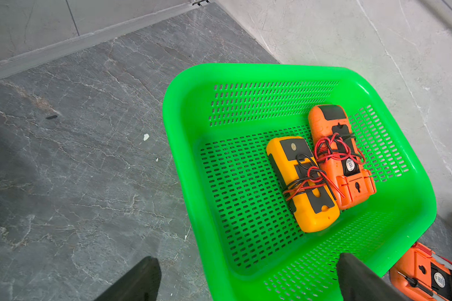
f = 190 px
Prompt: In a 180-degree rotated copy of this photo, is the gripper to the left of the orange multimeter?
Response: No

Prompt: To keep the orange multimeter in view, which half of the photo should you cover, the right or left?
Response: Left

